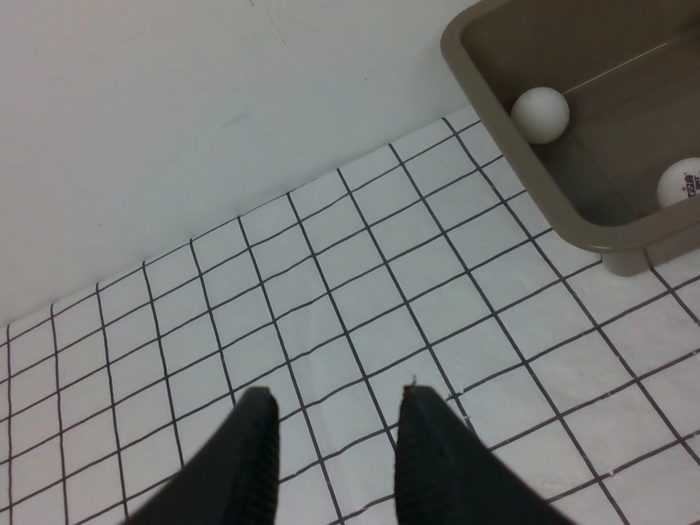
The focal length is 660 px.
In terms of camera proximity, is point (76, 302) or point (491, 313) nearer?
point (491, 313)

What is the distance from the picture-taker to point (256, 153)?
1.742 feet

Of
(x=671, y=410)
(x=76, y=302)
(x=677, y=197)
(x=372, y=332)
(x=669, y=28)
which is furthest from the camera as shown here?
(x=76, y=302)

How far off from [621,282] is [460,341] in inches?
4.18

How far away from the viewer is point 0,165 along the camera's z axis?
475mm

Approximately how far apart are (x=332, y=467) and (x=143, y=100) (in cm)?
28.6

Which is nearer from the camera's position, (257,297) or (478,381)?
(478,381)

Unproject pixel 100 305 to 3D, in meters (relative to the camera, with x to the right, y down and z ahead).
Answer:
(-0.217, 0.037, 0.567)

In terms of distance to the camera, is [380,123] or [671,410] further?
[380,123]

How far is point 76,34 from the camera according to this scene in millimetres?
421

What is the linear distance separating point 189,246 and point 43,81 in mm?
183

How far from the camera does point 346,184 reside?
546 mm

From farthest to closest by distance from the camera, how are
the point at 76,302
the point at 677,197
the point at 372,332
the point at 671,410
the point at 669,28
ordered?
the point at 76,302 > the point at 669,28 > the point at 372,332 > the point at 677,197 > the point at 671,410

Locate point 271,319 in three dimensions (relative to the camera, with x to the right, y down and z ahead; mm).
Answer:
(-60, 44, 497)

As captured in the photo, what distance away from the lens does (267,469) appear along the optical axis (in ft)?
0.32

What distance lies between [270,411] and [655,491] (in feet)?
1.04

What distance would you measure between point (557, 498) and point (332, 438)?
141 millimetres

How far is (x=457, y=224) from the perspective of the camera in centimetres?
48.8

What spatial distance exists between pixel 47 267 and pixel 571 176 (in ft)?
1.41

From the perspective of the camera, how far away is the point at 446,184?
0.51 metres

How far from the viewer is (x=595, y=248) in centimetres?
34.2

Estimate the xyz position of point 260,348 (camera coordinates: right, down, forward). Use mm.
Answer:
(-67, 64, 486)

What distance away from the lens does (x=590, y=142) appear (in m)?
0.49
